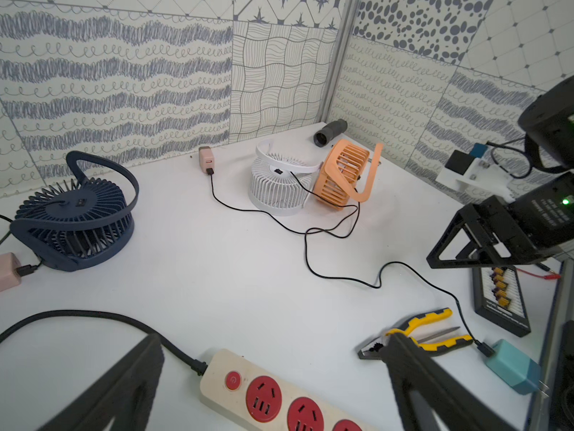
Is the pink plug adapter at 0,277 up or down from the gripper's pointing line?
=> Down.
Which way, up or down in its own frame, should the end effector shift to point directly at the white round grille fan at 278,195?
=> Down.
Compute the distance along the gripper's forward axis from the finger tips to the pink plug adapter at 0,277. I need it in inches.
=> 6.7in.
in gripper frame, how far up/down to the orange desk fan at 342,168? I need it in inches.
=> Down 2.0in.
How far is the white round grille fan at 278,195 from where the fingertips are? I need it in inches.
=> 15.0in.
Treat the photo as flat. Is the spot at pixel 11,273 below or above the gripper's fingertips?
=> Above.
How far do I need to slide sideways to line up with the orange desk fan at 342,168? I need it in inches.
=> Right 5.0in.
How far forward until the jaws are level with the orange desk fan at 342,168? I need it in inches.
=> 14.7in.
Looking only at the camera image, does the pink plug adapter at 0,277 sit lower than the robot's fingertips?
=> No.
